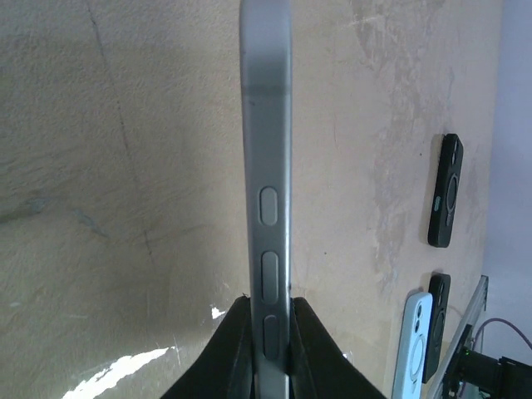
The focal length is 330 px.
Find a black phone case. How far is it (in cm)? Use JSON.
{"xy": [440, 282], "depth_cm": 44.8}
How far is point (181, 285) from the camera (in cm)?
14.2
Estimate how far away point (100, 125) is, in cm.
11.0
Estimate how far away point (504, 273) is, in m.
0.85
